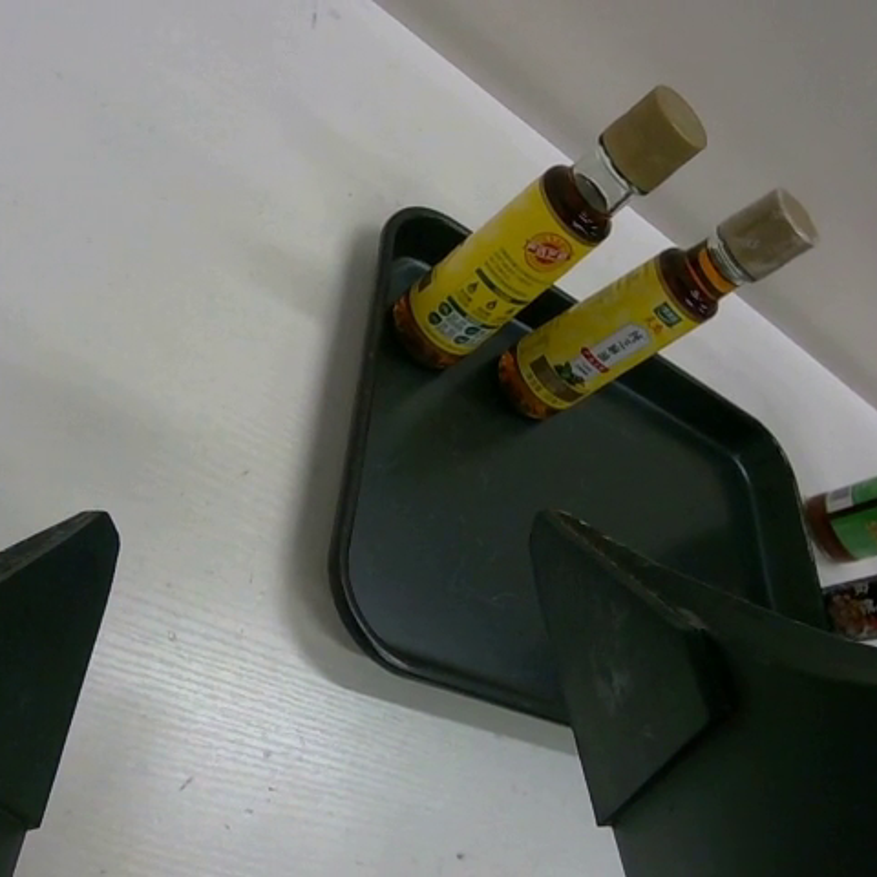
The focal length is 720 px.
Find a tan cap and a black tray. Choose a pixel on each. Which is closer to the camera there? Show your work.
Tan cap: at (658, 136), depth ≈ 24.7 cm
Black tray: at (671, 470), depth ≈ 44.3 cm
Comparison: 24.7 < 44.3
Closer to the camera: tan cap
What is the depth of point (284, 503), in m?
0.280
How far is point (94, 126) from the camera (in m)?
0.303
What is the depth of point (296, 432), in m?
0.297
